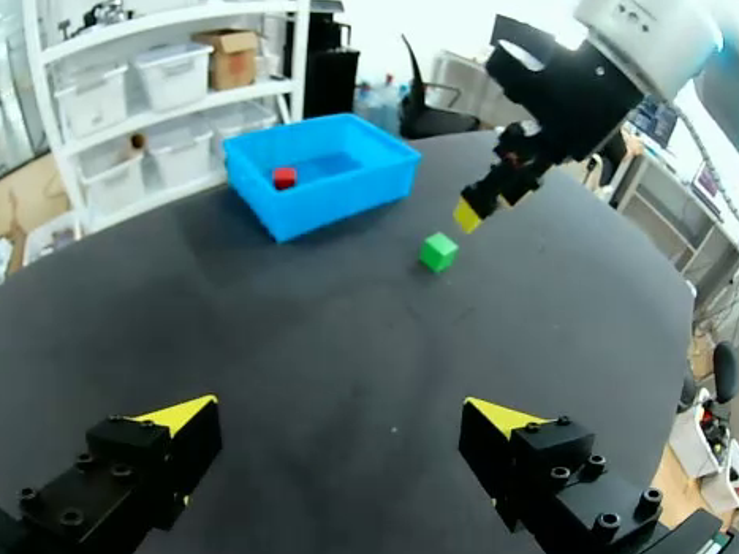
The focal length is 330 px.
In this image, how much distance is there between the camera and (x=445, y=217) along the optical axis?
476mm

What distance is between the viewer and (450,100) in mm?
2576

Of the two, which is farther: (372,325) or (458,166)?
(458,166)

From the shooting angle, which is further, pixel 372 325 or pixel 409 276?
pixel 409 276

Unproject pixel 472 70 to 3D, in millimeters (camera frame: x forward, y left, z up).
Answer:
(2594, -1003, 1921)

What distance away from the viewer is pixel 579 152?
18.3 cm

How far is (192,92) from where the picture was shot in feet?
3.422

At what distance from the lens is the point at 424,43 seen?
2.122 meters

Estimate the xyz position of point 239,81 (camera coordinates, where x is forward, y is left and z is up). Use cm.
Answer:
(119.1, 54.4, 85.6)

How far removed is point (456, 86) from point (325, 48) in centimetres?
160.0

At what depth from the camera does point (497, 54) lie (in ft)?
0.632

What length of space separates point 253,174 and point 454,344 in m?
0.288

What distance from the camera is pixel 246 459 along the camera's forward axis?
220mm

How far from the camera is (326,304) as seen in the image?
0.334 metres

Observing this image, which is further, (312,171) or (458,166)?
(458,166)

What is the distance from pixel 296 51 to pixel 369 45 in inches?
36.98

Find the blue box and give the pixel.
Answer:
(323, 178)

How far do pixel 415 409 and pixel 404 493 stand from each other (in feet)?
0.250
